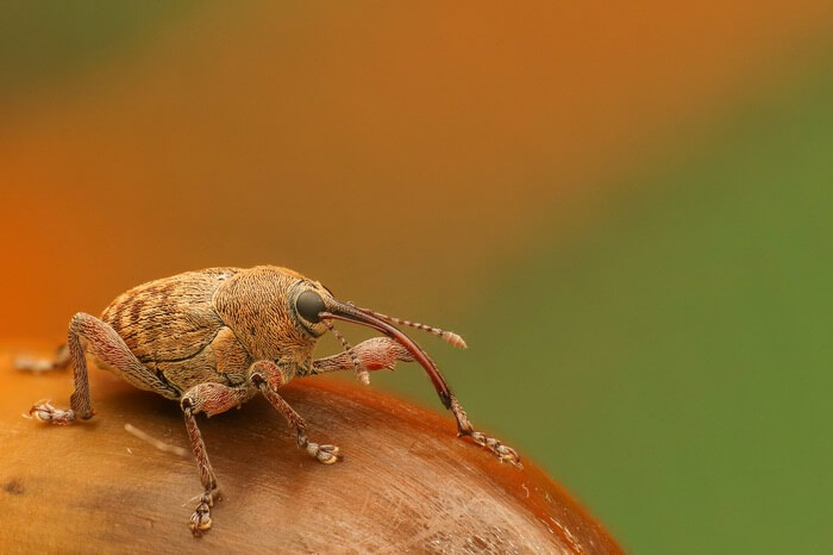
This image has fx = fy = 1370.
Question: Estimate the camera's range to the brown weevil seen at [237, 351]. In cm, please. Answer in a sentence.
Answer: Relative to the camera, the brown weevil seen at [237, 351] sits at a depth of 4 centimeters.

